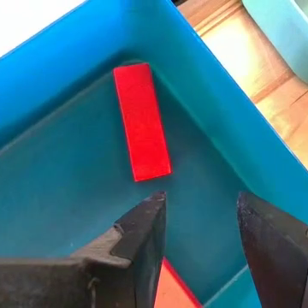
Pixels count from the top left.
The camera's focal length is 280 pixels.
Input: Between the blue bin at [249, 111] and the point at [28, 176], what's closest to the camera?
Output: The blue bin at [249, 111].
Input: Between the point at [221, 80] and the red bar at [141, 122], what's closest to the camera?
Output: The point at [221, 80].
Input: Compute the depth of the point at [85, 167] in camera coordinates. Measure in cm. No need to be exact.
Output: Approximately 19 centimetres.
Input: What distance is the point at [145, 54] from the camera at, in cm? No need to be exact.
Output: Approximately 19 centimetres.
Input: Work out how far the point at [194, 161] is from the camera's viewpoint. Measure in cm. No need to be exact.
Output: Approximately 19 centimetres.
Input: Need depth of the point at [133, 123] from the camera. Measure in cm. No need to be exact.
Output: Approximately 18 centimetres.
